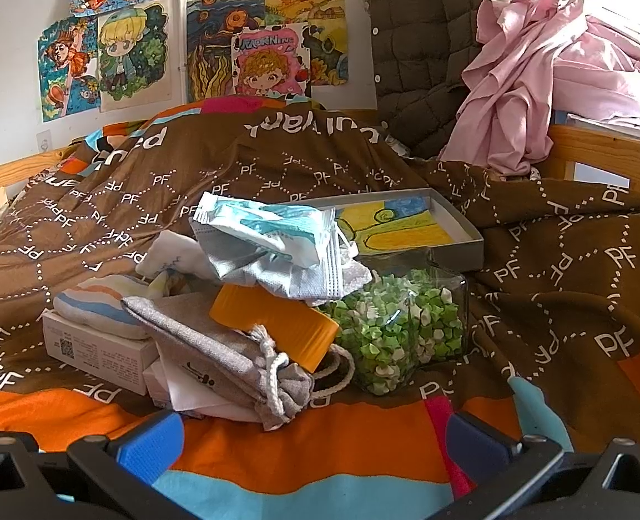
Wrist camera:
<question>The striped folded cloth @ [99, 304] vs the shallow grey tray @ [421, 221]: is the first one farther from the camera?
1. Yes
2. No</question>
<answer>2</answer>
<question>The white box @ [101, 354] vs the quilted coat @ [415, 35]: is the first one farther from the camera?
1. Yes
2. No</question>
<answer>2</answer>
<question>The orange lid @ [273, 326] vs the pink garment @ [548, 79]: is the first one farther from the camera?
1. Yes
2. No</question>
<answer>2</answer>
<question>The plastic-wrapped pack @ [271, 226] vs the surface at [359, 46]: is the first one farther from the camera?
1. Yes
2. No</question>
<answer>2</answer>
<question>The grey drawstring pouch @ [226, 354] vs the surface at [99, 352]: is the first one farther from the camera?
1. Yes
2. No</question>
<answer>2</answer>
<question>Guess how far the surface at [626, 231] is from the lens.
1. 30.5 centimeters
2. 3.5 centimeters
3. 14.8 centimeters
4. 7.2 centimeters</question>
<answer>1</answer>
